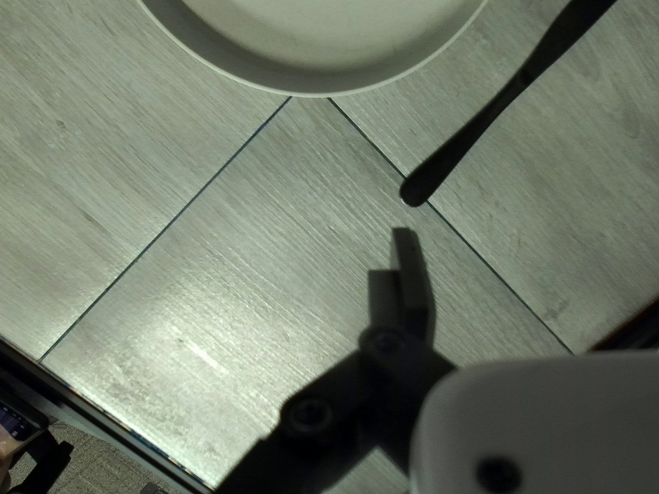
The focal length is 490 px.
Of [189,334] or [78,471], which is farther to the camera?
[78,471]

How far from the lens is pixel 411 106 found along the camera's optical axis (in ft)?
1.091

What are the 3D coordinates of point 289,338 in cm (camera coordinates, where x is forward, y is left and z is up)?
(39.3, 3.1, -7.3)

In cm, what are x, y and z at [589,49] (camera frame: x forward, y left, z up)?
(31.8, -17.3, 13.2)

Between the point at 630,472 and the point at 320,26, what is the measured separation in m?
0.308

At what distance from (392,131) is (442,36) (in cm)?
6.8

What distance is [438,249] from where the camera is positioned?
366 mm

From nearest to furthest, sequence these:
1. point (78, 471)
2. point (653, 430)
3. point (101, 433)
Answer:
point (653, 430) → point (101, 433) → point (78, 471)

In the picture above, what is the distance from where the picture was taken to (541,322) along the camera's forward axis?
0.385m

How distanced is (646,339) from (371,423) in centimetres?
37.3

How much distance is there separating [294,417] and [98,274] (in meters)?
0.325

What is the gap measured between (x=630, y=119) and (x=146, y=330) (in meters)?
0.389

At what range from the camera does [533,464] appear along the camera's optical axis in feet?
0.219

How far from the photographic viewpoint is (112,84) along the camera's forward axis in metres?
0.333

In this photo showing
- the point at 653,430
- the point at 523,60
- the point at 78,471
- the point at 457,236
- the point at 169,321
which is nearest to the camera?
the point at 653,430

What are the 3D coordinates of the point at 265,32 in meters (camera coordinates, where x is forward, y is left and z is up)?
(0.317, 0.040, 0.137)

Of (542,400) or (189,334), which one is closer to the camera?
(542,400)

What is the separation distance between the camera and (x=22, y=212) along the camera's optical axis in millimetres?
362

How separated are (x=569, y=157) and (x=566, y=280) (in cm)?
9.6

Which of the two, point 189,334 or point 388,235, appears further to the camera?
point 189,334

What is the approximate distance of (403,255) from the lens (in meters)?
0.131

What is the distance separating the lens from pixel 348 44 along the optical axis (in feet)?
1.042

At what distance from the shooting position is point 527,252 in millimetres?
366
